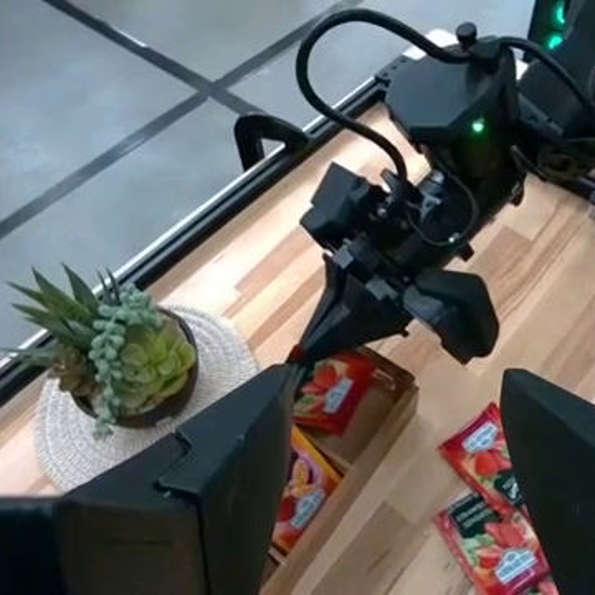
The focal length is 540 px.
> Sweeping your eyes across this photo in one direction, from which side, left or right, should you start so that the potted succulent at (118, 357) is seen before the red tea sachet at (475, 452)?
left
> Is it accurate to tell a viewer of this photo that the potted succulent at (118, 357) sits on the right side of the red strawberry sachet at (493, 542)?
no
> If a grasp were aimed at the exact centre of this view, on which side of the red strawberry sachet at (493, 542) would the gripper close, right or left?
left
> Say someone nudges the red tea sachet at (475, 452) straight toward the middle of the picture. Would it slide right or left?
left
